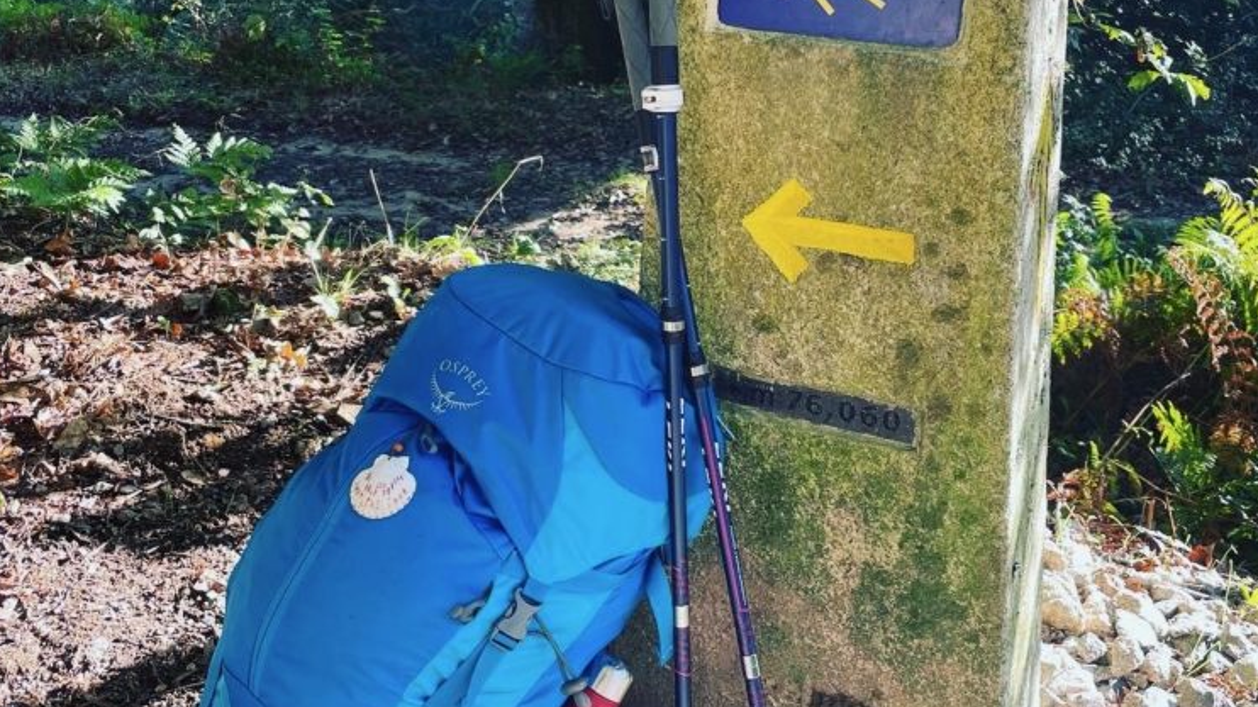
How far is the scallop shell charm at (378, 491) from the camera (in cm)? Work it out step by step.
Edges: (349, 487), (417, 487)
True size ≈ 10.8 cm
Apparent size = 417 − 349 = 68 px
Focal length ≈ 1370 px
Distance = focal length × true size / apparent size = 1370 × 10.8 / 68 = 217.6 cm
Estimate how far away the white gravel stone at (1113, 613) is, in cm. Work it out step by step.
Edges: (1083, 615), (1152, 627)
True size ≈ 16.9 cm
Apparent size = √((1152 − 1083)² + (627 − 615)²) = 70 px
Distance = focal length × true size / apparent size = 1370 × 16.9 / 70 = 330.8 cm
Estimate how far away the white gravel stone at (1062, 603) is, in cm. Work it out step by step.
Edges: (1061, 575), (1061, 632)
True size ≈ 14.2 cm
Apparent size = 632 − 575 = 57 px
Distance = focal length × true size / apparent size = 1370 × 14.2 / 57 = 341.3 cm
